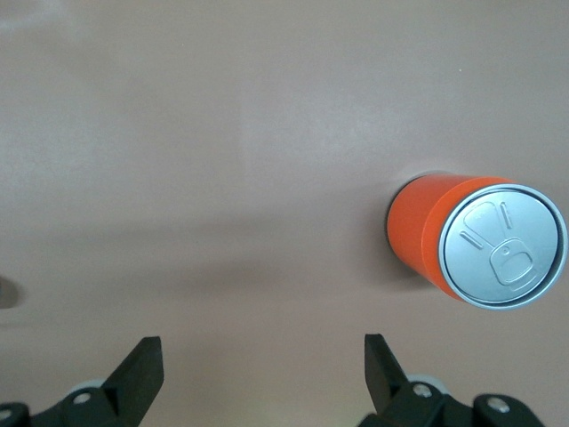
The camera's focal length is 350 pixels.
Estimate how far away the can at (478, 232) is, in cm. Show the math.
True span: about 16.5 cm
Edges: (455, 297), (498, 177)
Span in pixels = sqrt((498 - 455)^2 + (297 - 177)^2) = 127 px
Depth = focal length * true span / span in pixels = 350 * 16.5 / 127 = 45.5 cm
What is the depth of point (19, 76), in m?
0.599
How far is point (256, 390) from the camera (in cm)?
68.5
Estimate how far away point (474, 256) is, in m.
0.441
